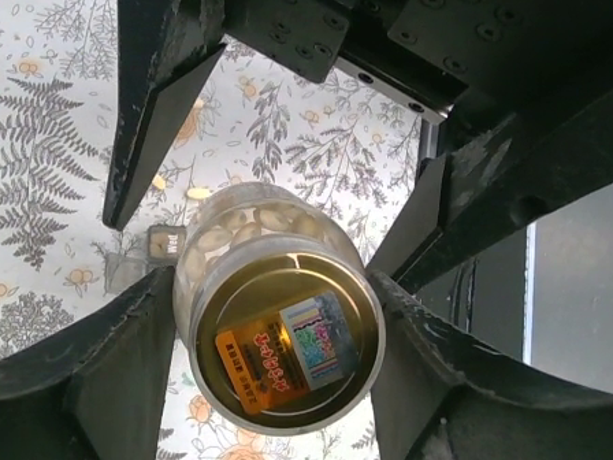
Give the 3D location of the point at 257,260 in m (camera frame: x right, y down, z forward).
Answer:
(-0.009, 0.006, 0.103)

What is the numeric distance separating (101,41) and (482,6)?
41.0cm

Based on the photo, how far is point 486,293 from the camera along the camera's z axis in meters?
0.511

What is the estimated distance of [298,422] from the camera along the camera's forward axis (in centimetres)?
11.0

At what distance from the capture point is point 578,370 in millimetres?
526

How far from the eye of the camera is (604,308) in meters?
0.556

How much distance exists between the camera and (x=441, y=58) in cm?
13.8

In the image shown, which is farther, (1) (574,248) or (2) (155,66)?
(1) (574,248)

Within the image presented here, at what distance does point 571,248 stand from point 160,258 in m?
0.414

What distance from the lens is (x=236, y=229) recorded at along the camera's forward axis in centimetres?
12.7

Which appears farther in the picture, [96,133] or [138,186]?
[96,133]

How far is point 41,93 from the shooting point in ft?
1.366

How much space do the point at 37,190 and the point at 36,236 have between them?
0.036 meters

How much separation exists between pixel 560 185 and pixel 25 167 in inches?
15.43

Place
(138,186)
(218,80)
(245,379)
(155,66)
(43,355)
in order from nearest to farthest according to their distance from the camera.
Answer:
(43,355)
(245,379)
(155,66)
(138,186)
(218,80)

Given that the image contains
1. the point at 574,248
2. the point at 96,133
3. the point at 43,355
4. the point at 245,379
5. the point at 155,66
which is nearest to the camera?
the point at 43,355

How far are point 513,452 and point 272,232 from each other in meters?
0.077

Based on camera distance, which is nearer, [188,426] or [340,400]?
[340,400]

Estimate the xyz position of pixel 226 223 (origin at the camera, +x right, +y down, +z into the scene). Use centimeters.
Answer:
(-2.0, -0.2, 13.1)

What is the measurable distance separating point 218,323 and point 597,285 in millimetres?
555

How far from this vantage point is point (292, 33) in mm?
164

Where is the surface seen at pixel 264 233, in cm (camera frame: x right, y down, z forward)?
(-1.0, 0.1, 12.4)

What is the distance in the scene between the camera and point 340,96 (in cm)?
51.4
